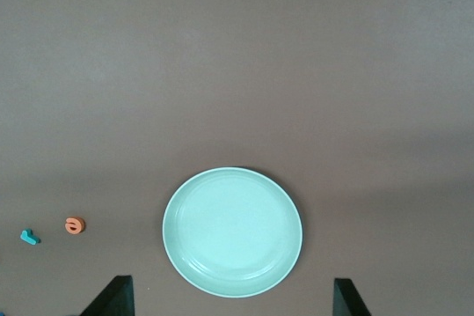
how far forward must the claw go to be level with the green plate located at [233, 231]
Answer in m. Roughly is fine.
0.33 meters
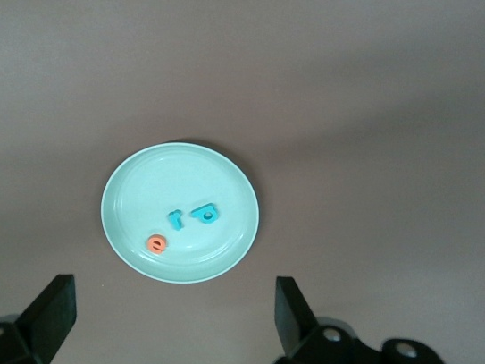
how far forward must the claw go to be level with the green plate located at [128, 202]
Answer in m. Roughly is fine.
0.29 meters
